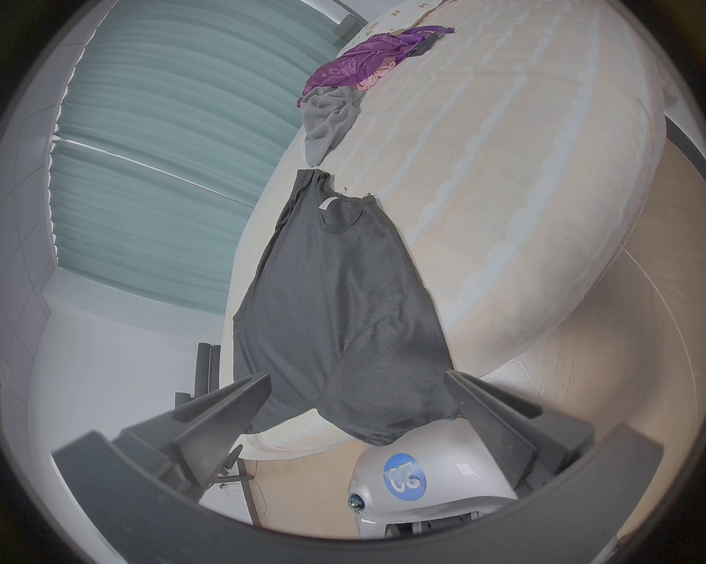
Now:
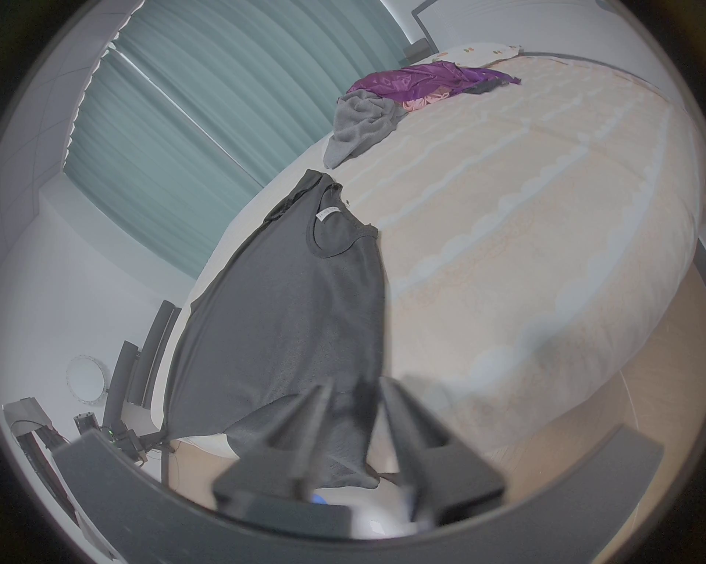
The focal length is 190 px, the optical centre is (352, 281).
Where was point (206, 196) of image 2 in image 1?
[203, 234]
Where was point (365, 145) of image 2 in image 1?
[339, 135]
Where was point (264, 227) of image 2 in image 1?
[278, 233]
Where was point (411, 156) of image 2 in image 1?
[384, 132]
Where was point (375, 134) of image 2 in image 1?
[344, 122]
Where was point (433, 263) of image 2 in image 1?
[432, 207]
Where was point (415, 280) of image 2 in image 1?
[423, 224]
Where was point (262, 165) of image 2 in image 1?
[244, 187]
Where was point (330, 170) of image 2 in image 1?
[317, 166]
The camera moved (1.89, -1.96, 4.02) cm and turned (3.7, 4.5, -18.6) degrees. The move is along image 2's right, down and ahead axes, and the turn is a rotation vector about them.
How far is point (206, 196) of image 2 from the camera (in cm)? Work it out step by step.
Same point in image 1: (203, 234)
Lens distortion: too large to triangulate
Estimated depth ≈ 141.9 cm
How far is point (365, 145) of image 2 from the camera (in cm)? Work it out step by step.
Same point in image 1: (339, 135)
Lens distortion: too large to triangulate
Estimated depth ≈ 33.2 cm
